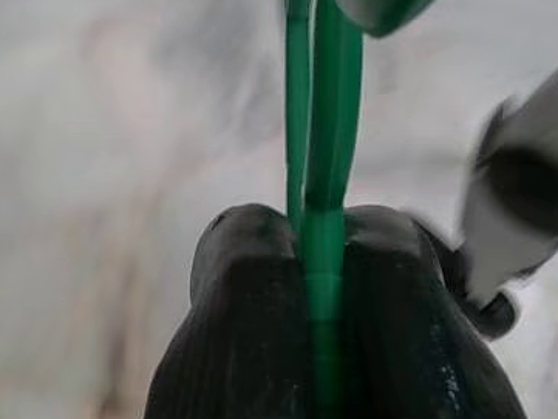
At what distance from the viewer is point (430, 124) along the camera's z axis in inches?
33.54

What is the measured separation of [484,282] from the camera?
54.4 cm

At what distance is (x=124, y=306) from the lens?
76.4 centimetres

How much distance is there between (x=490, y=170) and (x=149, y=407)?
0.370m

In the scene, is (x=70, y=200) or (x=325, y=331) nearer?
(x=325, y=331)

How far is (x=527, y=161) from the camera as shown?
37.8 centimetres

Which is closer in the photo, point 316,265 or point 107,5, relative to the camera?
point 316,265

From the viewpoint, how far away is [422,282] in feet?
0.236

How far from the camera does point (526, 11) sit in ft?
2.975

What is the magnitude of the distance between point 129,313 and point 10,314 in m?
0.148

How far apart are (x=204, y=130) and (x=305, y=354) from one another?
77.5 cm

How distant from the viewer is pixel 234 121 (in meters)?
0.830

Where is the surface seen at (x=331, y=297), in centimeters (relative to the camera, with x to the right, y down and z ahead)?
(0.6, 1.0, 7.3)

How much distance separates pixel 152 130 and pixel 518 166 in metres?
0.538

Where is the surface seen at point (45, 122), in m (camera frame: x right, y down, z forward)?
(-0.303, -0.113, 0.808)

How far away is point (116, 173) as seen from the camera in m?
0.801

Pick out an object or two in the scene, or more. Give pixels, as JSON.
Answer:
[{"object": "green wire", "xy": [319, 130]}]
